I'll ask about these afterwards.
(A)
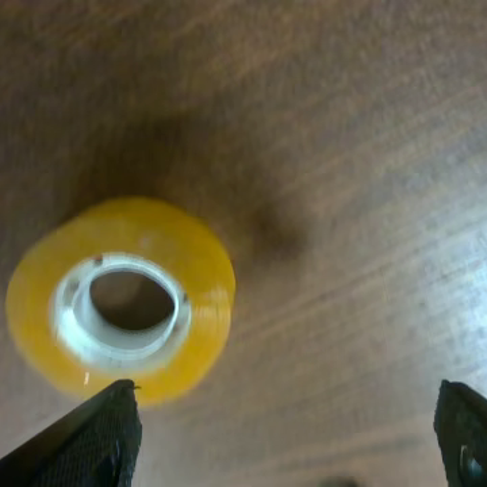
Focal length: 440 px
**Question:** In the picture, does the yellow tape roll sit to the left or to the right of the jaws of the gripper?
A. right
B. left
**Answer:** B.

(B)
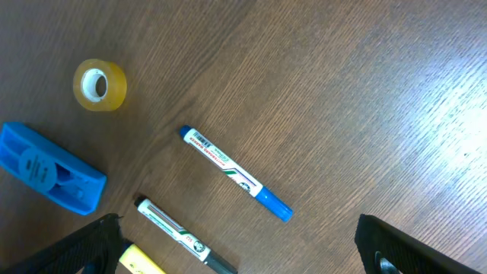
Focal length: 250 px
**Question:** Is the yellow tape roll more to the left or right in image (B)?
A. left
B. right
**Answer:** A.

